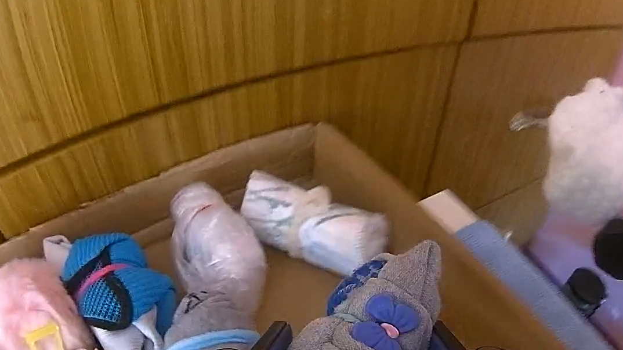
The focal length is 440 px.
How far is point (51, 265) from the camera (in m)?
0.181
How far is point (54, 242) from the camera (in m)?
0.191
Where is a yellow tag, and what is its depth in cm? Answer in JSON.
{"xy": [50, 330], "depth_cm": 15.3}
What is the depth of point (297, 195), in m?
0.229
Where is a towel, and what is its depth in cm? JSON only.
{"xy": [296, 220], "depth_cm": 21.9}
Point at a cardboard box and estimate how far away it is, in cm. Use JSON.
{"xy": [479, 309], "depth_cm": 19.0}
